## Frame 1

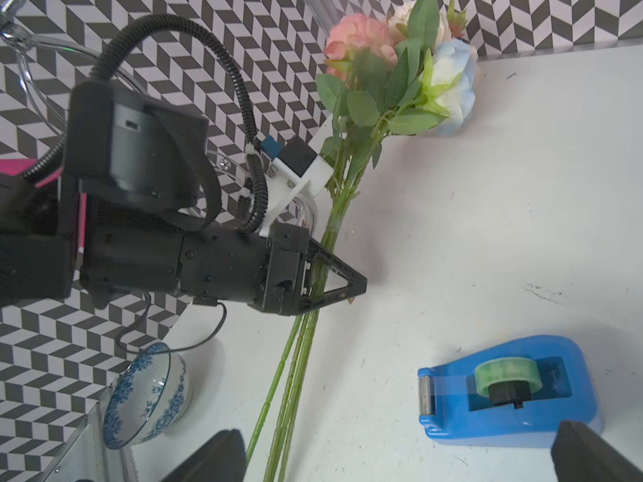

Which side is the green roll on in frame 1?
right
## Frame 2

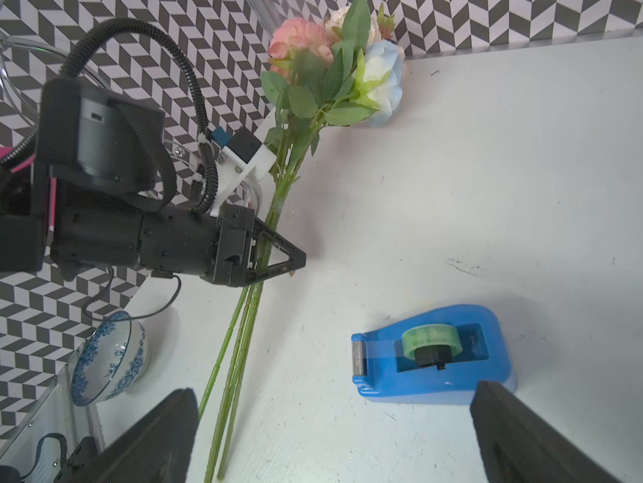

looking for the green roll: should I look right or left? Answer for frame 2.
right
